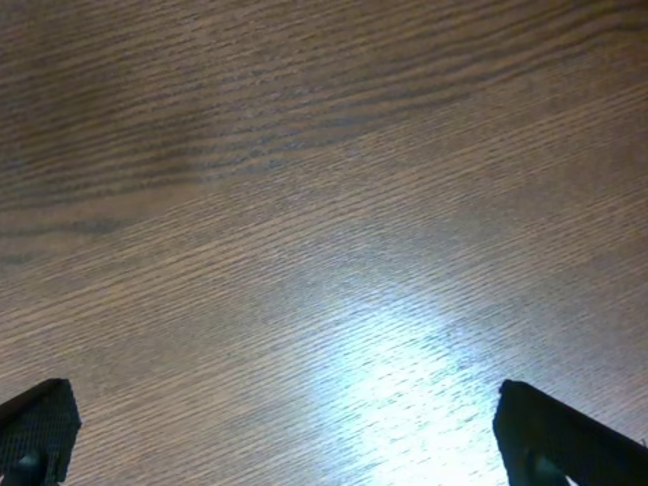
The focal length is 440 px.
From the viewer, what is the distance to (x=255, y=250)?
188mm

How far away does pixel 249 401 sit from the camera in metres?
0.194

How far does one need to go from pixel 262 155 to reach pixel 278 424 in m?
0.121

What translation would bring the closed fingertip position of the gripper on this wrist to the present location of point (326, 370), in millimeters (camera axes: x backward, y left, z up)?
(-108, -10, -24)

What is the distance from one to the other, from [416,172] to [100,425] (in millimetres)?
178

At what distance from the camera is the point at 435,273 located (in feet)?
0.702

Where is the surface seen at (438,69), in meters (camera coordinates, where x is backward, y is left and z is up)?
(-0.205, -0.051, 0.079)

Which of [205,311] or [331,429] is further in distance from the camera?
[331,429]

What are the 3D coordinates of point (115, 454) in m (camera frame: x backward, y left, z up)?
(-0.179, 0.089, -0.091)

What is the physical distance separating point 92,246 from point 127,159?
38mm

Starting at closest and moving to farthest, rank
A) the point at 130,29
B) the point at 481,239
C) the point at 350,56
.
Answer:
1. the point at 130,29
2. the point at 350,56
3. the point at 481,239

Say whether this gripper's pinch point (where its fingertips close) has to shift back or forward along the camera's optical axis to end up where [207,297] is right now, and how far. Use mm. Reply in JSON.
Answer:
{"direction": "forward", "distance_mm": 90}

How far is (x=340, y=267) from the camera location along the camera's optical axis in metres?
0.200

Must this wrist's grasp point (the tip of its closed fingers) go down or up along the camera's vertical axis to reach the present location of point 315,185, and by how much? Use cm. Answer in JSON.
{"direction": "up", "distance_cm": 6.0}

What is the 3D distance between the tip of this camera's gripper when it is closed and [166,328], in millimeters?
103

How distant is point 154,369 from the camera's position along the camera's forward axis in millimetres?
181

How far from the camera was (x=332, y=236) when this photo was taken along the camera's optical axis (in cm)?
19.8

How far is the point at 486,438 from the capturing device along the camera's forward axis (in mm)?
231

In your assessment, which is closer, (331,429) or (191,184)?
(191,184)

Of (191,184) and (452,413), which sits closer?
(191,184)

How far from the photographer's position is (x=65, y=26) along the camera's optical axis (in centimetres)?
15.9

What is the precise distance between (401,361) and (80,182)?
0.163 metres

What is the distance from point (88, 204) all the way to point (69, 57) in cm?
5.8

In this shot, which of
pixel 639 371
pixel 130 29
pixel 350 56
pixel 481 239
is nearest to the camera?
pixel 130 29

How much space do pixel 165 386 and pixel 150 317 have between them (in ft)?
0.102

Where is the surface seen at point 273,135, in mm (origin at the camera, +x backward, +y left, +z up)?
(-186, 22, 46)

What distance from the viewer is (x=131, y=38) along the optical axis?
16.6cm
